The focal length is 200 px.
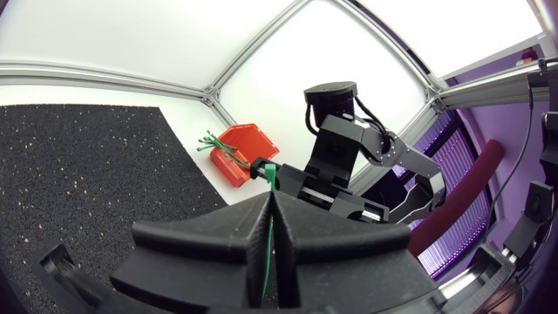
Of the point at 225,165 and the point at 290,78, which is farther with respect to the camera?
the point at 290,78

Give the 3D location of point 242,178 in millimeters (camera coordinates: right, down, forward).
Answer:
(-76, 99, 528)

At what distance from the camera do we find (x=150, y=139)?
16.10 inches

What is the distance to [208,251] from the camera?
0.037 meters

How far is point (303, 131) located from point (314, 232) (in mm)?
771

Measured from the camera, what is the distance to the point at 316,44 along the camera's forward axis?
749 mm

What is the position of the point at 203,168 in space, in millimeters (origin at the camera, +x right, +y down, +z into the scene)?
(-184, 73, 519)

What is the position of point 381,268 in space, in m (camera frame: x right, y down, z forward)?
(0.025, 0.028, 0.033)

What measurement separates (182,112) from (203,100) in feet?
0.694

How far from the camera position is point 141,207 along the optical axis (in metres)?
0.275

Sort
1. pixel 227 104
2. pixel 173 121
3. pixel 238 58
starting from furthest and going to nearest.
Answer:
pixel 227 104 → pixel 238 58 → pixel 173 121

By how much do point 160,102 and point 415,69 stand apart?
97.1 cm

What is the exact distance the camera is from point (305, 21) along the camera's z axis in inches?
29.44

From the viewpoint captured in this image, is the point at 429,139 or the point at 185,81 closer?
the point at 185,81

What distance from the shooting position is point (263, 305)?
0.291 meters

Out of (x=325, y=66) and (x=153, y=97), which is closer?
(x=153, y=97)

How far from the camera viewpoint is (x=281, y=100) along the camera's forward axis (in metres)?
0.816

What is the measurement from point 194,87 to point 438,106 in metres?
1.038

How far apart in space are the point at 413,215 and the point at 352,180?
0.394 meters

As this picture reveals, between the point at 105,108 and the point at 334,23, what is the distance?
34.47 inches

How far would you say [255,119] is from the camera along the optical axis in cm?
85.5

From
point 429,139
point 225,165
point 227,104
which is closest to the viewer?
point 225,165

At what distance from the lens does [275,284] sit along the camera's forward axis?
0.359 m
